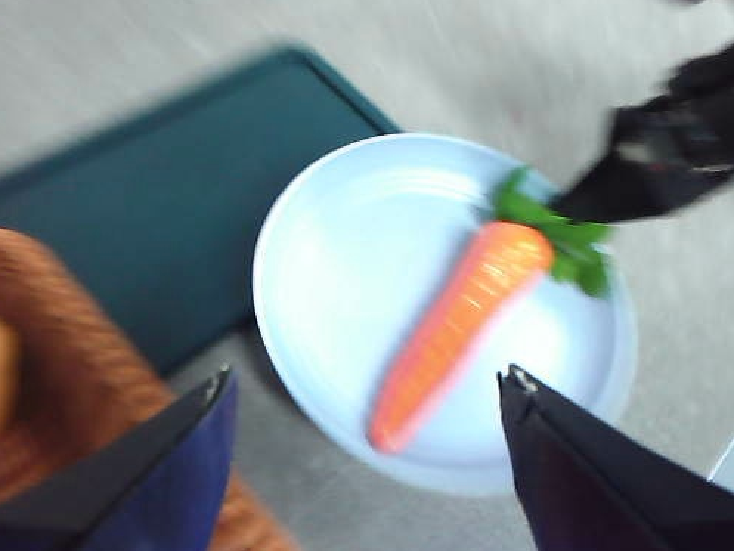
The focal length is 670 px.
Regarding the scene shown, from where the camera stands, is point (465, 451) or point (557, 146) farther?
point (557, 146)

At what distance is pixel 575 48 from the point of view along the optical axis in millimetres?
592

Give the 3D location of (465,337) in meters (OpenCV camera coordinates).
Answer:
(0.053, 0.034, 0.363)

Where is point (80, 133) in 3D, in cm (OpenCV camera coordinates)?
(-19.0, -9.4, 44.5)

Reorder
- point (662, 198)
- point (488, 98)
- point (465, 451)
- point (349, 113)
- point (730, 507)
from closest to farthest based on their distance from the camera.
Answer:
point (730, 507)
point (662, 198)
point (465, 451)
point (349, 113)
point (488, 98)

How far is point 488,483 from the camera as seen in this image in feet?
1.146

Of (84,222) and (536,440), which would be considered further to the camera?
(84,222)

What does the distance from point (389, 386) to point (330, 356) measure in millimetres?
36

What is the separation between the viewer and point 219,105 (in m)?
0.478

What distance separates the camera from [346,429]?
348 mm

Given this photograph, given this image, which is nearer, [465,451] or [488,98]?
[465,451]

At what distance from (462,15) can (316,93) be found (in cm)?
17.9

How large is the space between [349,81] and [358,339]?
232 mm

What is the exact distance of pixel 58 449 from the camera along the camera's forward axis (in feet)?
1.077

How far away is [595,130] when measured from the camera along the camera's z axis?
53.9 centimetres

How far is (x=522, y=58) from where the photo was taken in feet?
1.873

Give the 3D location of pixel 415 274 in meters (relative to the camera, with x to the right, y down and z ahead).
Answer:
(0.029, -0.001, 0.399)

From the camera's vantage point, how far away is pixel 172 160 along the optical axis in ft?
1.455

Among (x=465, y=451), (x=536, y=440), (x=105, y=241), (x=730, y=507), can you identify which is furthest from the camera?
(x=105, y=241)

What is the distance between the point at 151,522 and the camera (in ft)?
0.297

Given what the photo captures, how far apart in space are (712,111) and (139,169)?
13.13 inches

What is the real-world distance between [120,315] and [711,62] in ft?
1.104

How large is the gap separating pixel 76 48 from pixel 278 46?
0.148 meters
